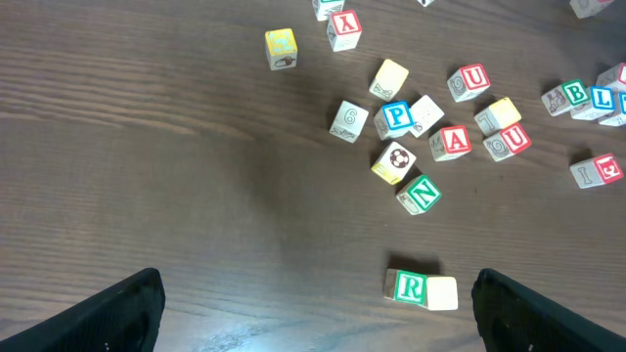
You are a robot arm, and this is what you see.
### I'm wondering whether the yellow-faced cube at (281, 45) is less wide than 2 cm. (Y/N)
N

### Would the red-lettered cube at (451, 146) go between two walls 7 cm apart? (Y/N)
Y

